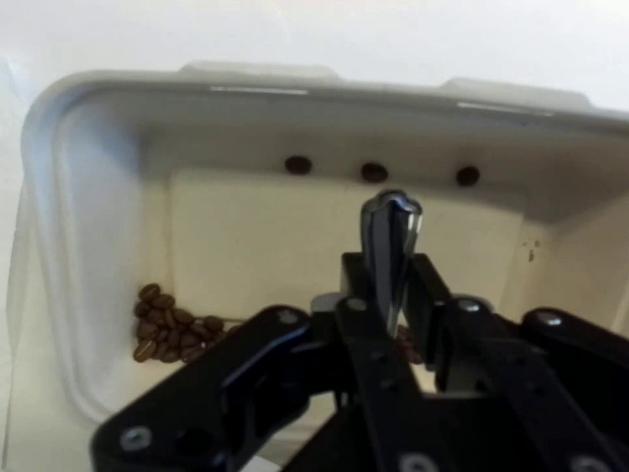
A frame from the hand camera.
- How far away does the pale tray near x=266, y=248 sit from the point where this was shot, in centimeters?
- I'd say 22.2 cm.
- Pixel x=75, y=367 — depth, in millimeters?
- About 196 mm from the camera.
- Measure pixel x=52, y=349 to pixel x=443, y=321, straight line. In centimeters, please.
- 20.2 cm or so.
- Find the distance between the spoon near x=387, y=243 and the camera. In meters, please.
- Maybe 0.156 m.
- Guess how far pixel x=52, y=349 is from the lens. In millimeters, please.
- It's about 235 mm away.
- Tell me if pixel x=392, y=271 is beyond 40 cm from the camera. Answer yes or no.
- No.
